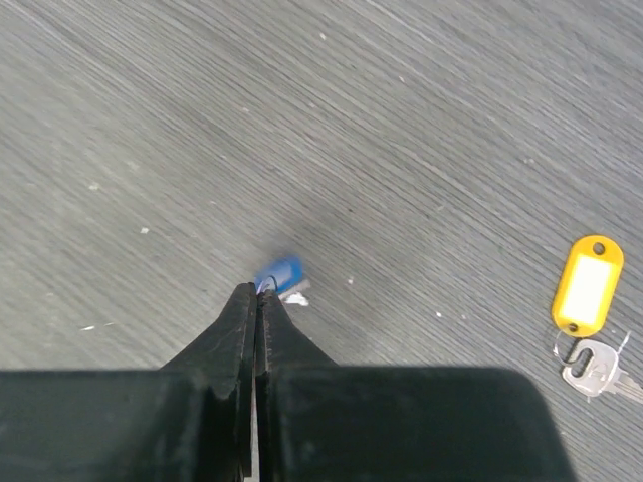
If the items were numbered upward starting from the bottom of the picture, which of the yellow-orange key near (597, 258) or the small silvery key near (603, 377) gets the smaller number?
=> the small silvery key
After a top-bottom mirror of this image, would the small silvery key near (603, 377) sit in the left or right half?
=> right
In standard image coordinates, where y grows downward, which of the small silvery key near (603, 377) or the yellow-orange key near (597, 258) has the larger y value?
=> the small silvery key
